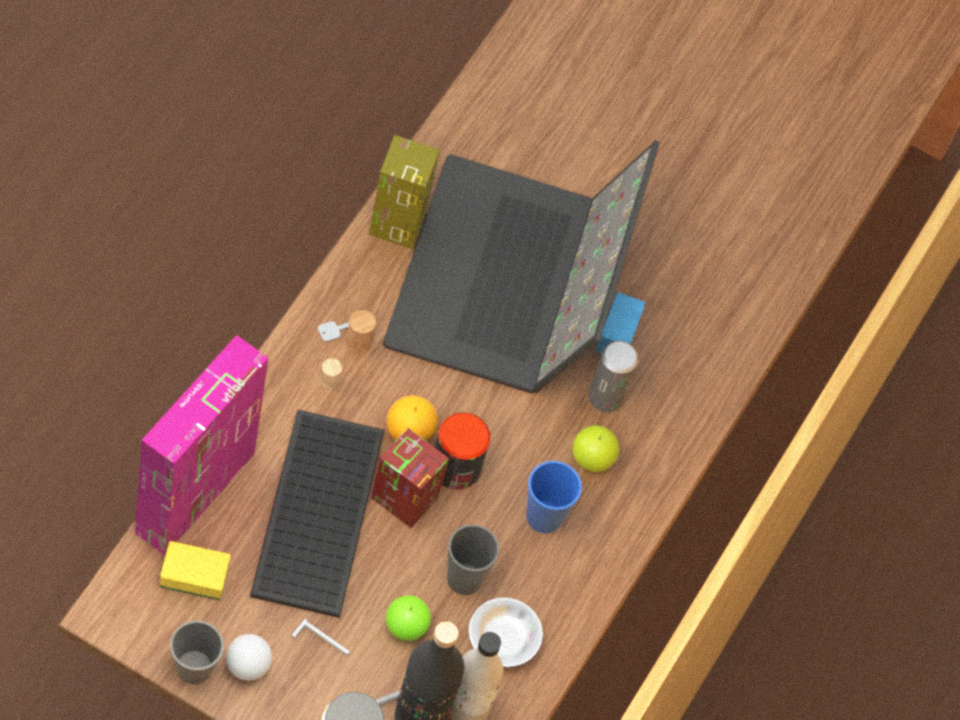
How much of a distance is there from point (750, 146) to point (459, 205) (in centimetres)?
47.8

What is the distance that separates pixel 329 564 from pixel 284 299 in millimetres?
1147

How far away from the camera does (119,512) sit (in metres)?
5.440

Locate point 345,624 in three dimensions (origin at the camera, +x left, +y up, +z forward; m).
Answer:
(0.189, -0.372, 4.577)

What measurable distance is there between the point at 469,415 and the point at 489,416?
0.429 feet

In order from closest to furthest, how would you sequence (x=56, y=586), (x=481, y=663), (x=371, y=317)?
(x=481, y=663) < (x=371, y=317) < (x=56, y=586)

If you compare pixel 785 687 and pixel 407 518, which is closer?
pixel 407 518

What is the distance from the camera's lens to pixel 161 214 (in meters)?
5.715

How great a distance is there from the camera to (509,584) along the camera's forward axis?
4.637 metres

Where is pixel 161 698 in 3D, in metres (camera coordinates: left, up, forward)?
(0.519, -0.551, 5.297)

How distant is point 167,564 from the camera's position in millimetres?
4544

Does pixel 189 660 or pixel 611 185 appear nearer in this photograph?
pixel 189 660

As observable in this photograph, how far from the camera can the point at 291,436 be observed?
184.56 inches

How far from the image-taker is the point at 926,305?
5632 mm

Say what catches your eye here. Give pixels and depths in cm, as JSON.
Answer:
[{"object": "can", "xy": [463, 449], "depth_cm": 460.5}, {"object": "bowl", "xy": [510, 627], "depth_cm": 460.2}]

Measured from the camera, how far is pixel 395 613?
4.538 m

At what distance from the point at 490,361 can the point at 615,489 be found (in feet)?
0.874

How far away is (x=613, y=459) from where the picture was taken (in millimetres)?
4704
